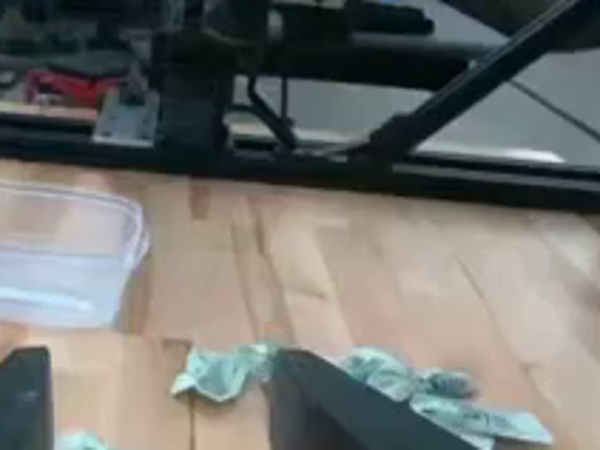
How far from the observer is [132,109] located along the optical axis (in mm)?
822

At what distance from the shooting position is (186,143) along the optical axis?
78.1cm

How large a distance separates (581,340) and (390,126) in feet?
0.870

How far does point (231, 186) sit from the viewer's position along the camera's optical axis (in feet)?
2.500

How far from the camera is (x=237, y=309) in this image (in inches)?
22.70

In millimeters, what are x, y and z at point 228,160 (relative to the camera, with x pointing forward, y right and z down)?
(776, -62, -53)

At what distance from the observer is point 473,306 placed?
635mm

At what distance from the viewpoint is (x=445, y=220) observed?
2.504 ft

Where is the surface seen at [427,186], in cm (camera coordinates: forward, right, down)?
(80.0, 9.9, -3.1)

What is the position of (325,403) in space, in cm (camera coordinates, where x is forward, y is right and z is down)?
(9.3, 0.2, 1.7)

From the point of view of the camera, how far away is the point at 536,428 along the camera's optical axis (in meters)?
0.505

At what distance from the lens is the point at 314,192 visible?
778mm

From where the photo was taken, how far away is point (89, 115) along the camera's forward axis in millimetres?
849

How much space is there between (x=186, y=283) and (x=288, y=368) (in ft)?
1.632
